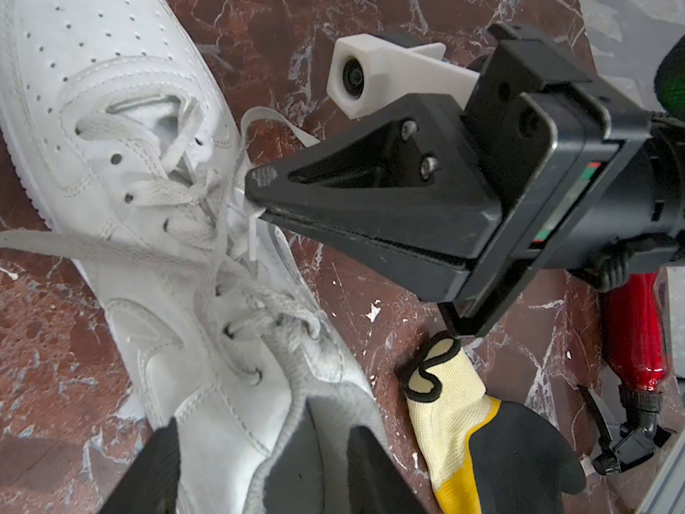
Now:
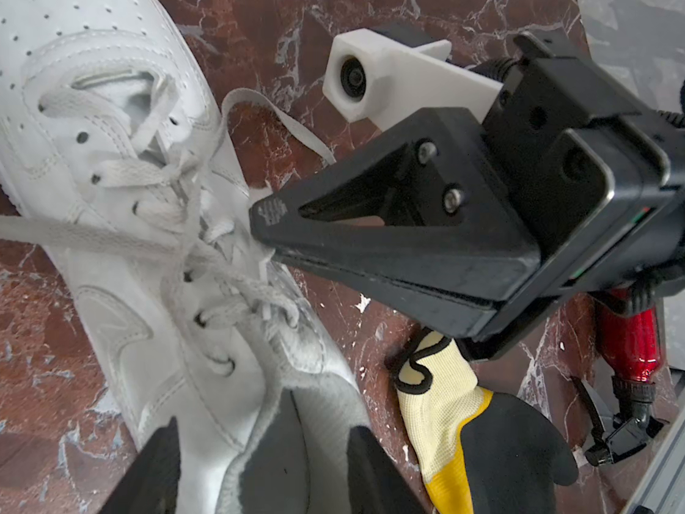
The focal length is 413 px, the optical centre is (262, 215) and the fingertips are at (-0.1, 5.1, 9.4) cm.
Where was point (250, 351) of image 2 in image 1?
[276, 362]
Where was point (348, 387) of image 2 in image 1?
[365, 396]
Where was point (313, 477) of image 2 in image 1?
[327, 482]
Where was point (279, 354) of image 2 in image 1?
[302, 365]
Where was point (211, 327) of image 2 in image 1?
[239, 339]
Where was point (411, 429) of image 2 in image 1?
[421, 437]
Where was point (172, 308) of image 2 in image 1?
[205, 321]
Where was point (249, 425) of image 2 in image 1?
[275, 431]
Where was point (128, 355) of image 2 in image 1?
[157, 364]
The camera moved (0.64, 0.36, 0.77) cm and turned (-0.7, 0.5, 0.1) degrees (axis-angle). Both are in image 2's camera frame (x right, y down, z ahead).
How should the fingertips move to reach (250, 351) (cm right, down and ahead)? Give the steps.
Same point in image 1: (276, 362)
Lens distortion: small
Corrected for the turn = (276, 362) rotated by (0.7, -0.5, -0.1) degrees = (273, 356)
Parallax in x = 273 - 250 = 23 px
Pixels from centre = 273 - 262 = 11 px
Depth = (focal length * move right - pixels from centre * move ahead) / parallax = (413 * 0.64 - 11 * 0.77) / 23 = (264.32 - 8.47) / 23 = 255.85 / 23 = 11.1 cm
Right of the camera ~ -0.3 cm
Down from the camera ~ 3.4 cm
From the fingertips = (right, down, depth) - fingertips = (-0.3, 3.4, 11.1) - (-0.1, 5.1, 9.4) = (-0.2, -1.7, 1.7) cm
Between the fingers? no
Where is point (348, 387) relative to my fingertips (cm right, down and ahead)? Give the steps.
Same point in image 1: (365, 396)
Lens distortion: small
Corrected for the turn = (365, 396) rotated by (0.7, -0.5, -0.1) degrees = (361, 389)
Parallax in x = 361 - 348 = 13 px
Pixels from centre = 361 - 262 = 99 px
Depth = (focal length * move right - pixels from centre * move ahead) / parallax = (413 * 0.64 - 99 * 0.77) / 13 = (264.32 - 76.23) / 13 = 188.09 / 13 = 14.5 cm
Right of the camera ~ 3.0 cm
Down from the camera ~ 5.7 cm
From the fingertips = (right, down, depth) - fingertips = (3.0, 5.7, 14.5) - (-0.1, 5.1, 9.4) = (3.1, 0.6, 5.1) cm
Between the fingers? no
